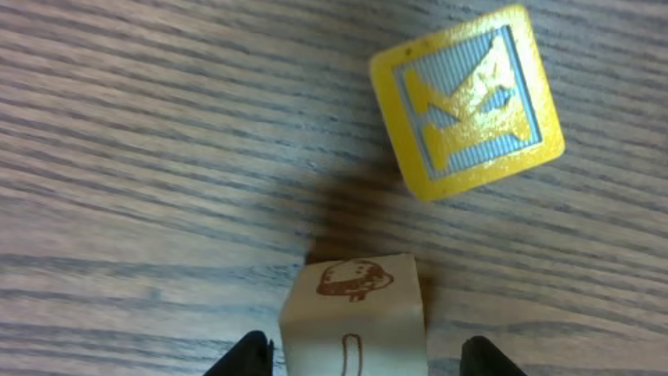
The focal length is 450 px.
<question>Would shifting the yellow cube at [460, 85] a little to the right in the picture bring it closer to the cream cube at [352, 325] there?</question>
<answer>No</answer>
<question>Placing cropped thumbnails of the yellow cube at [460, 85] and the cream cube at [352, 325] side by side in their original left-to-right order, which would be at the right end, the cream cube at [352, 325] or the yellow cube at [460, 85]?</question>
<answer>The yellow cube</answer>
